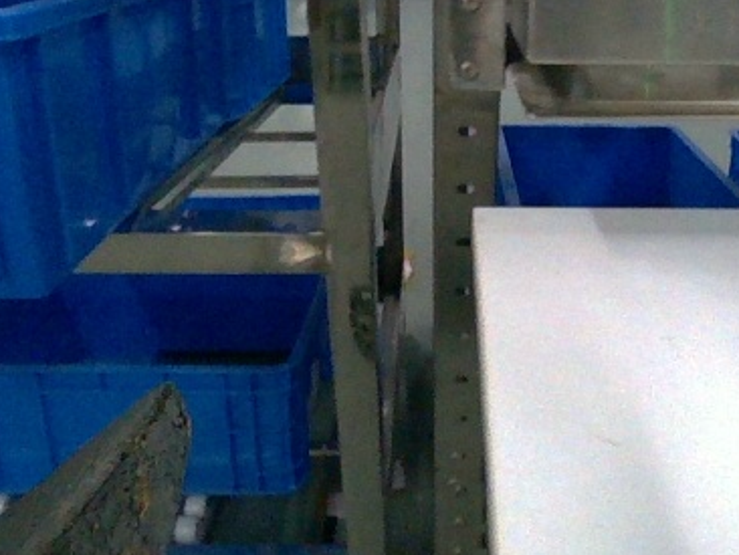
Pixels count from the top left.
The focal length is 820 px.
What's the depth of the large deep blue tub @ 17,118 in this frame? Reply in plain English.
The distance from the camera to the large deep blue tub @ 17,118 is 47.8 centimetres.
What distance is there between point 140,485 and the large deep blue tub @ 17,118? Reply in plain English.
A straight line from point 140,485 to the large deep blue tub @ 17,118 would be 43.9 centimetres long.
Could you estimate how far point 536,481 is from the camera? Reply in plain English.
The distance between the lens and point 536,481 is 35.0 centimetres.
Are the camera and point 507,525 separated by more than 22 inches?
nope
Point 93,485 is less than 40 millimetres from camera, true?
nope
